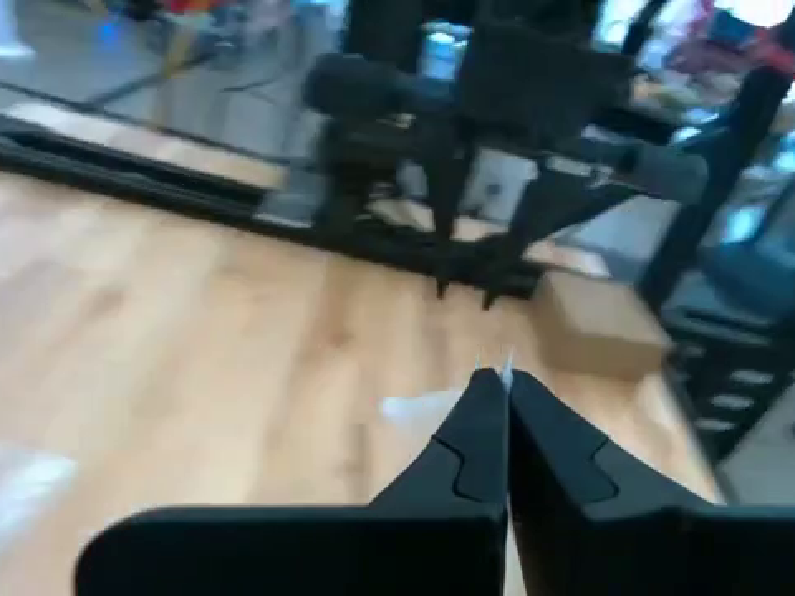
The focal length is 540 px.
Operator: How wide does the cardboard box measure?
Robot: About 5.4 in
Operator: camera to the cardboard box distance pls
Robot: About 20.1 in
